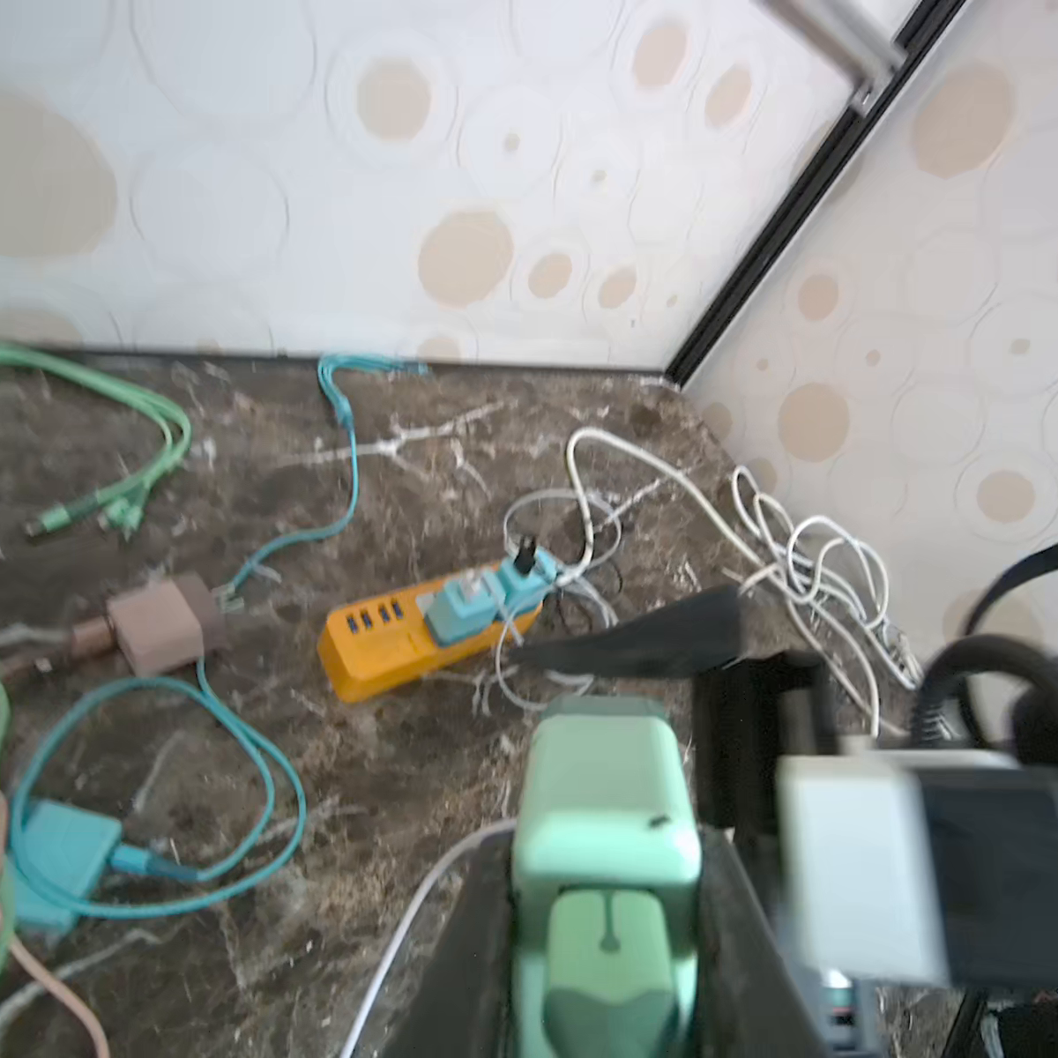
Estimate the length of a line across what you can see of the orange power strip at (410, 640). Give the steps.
Actual size ~ 5.6 cm
Edge pixels: (391, 593), (423, 673)
Apparent size = sqrt((423 - 391)**2 + (673 - 593)**2) = 86 px
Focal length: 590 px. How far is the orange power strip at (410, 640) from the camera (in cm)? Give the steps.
Distance from the camera = focal length * actual size / apparent size = 590 * 5.6 / 86 = 38.4 cm
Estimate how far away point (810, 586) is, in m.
0.747
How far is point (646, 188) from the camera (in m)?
0.657
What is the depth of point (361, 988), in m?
0.302
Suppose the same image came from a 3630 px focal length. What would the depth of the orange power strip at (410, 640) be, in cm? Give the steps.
Distance from the camera = focal length * actual size / apparent size = 3630 * 5.6 / 86 = 236.4 cm
